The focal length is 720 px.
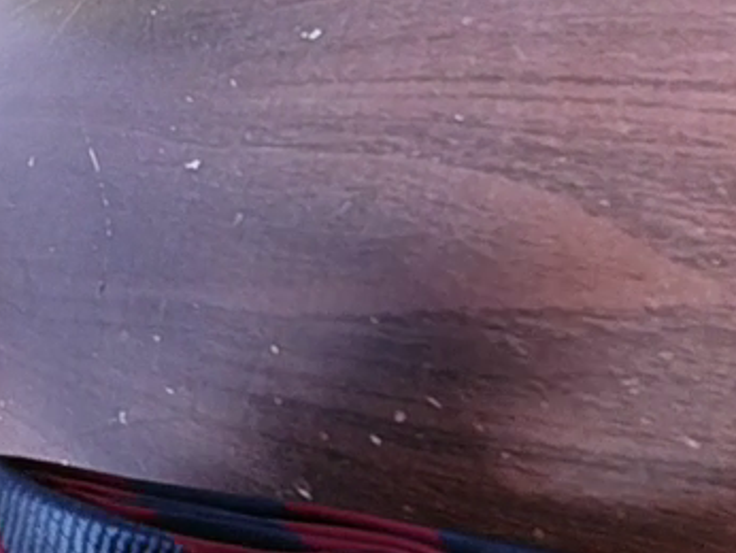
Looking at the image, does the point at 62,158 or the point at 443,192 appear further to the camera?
the point at 62,158

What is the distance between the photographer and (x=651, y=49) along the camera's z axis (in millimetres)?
103

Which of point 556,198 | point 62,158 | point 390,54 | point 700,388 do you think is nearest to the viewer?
point 700,388

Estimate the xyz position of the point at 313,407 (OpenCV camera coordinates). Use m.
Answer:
(-0.011, 0.025, 0.139)

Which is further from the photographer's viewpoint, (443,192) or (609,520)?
(443,192)

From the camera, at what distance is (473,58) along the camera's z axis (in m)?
0.127

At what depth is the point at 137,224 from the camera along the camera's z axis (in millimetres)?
196

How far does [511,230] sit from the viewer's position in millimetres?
116

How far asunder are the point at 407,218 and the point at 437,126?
0.018 metres

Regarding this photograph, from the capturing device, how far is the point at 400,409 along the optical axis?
12.5cm

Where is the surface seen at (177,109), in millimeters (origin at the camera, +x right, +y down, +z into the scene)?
(-53, -46, 193)

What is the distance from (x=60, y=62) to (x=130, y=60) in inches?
2.61

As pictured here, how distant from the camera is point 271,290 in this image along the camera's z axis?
15.3 centimetres

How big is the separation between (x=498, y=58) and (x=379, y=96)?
0.028 metres

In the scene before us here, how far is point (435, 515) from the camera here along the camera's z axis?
0.117 meters

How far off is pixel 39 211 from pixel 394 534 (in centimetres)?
19.5

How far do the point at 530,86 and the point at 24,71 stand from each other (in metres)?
0.263

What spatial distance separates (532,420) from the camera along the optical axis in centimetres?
10.8

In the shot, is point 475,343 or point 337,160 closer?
point 475,343

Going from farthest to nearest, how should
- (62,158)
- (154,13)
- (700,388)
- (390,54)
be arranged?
(62,158) → (154,13) → (390,54) → (700,388)

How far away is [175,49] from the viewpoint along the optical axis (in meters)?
0.201

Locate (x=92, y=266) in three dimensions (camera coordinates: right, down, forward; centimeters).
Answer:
(-8.5, -0.3, 21.1)

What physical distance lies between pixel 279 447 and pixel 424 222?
0.055 m
